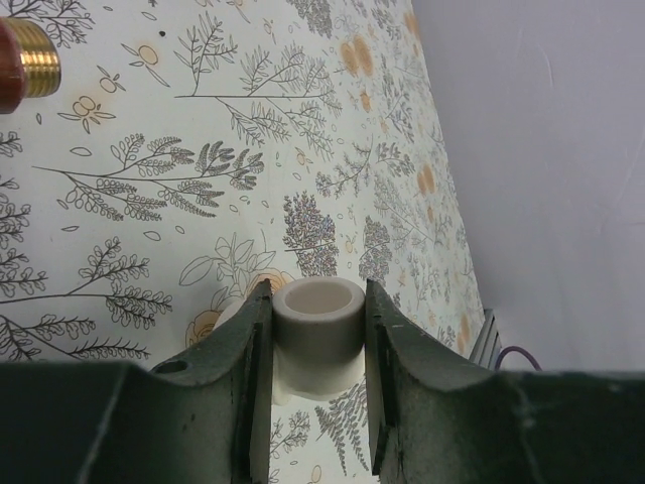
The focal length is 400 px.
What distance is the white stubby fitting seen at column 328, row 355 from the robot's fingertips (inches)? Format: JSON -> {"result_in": 1.3}
